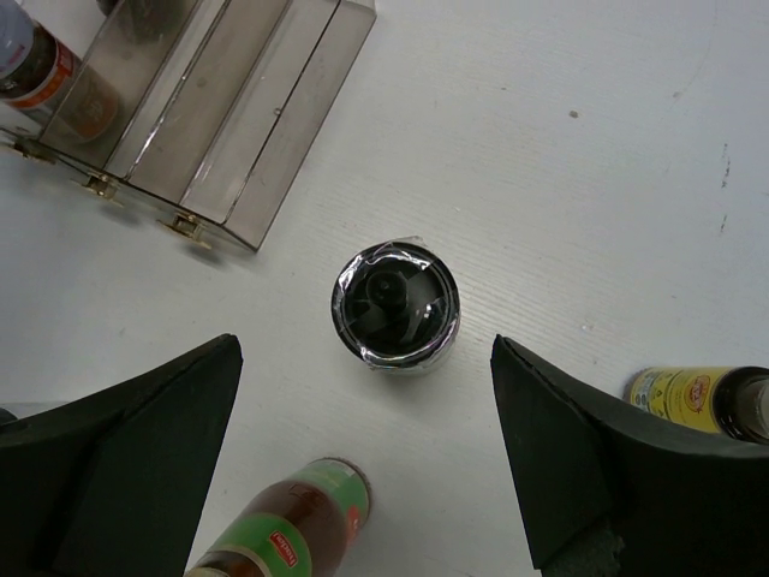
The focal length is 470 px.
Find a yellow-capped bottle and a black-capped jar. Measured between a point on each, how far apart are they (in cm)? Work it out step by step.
Yellow-capped bottle: at (288, 529), depth ≈ 19.0 cm
Black-capped jar: at (394, 304), depth ≈ 19.5 cm
Difference across the image ≈ 10.1 cm
Depth difference = 19.5 − 19.0 = 0.5 cm
Total distance = √(difference across the image² + depth difference²) = √(10.1² + 0.5²) = 10.1 cm
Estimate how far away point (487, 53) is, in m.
0.363
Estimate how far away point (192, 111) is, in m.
0.385
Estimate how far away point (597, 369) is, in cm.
30.9
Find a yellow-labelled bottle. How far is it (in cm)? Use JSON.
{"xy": [703, 399], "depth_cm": 21.3}
